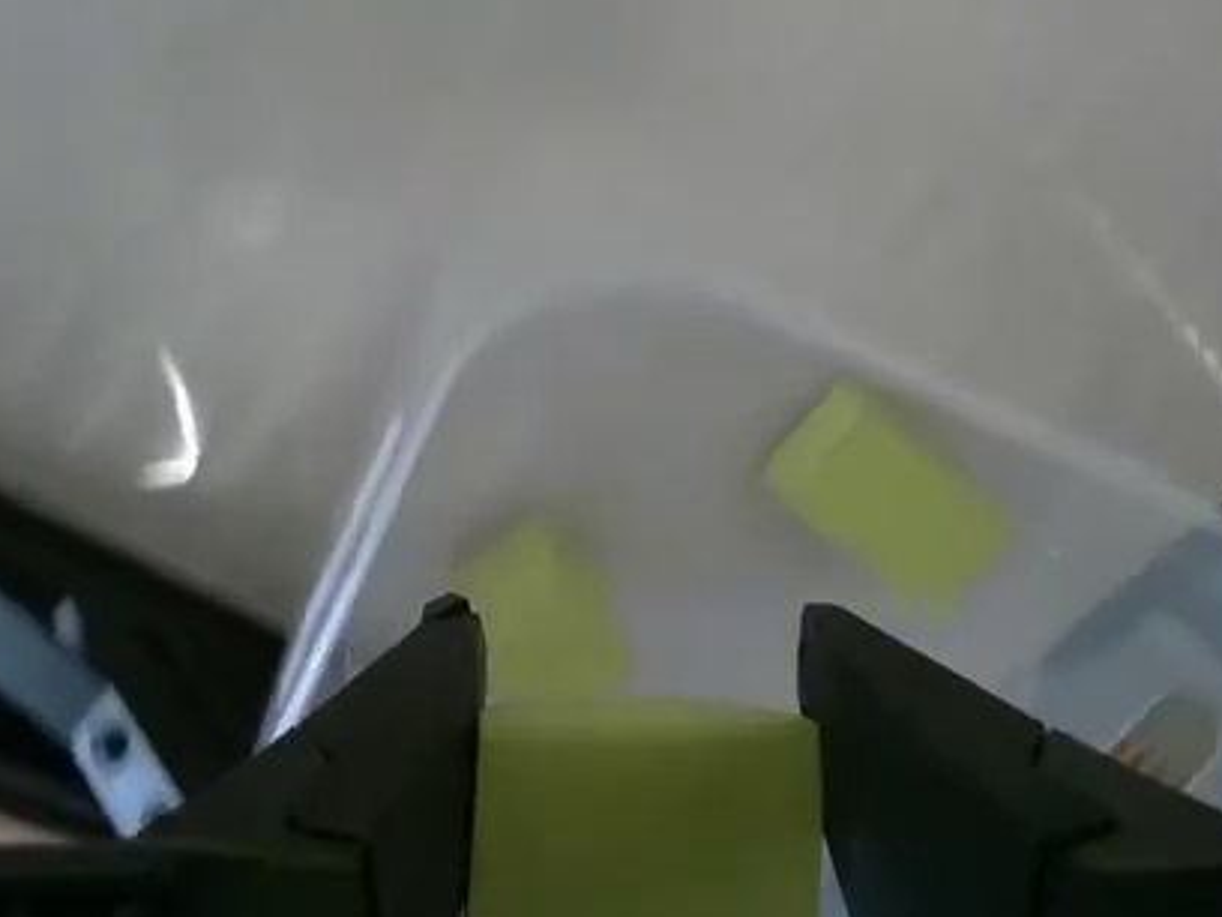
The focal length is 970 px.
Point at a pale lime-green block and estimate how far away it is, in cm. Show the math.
Position in the image: (861, 480)
Edges: (848, 551), (931, 453)
Size in the image = √((931 - 848)² + (551 - 453)²) = 128 px
True size ≈ 3.3 cm
Depth = focal length · true size / size in the image = 970 · 3.3 / 128 = 25.0 cm
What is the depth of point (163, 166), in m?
0.197
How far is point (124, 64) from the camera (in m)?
0.186
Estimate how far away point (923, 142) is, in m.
0.218
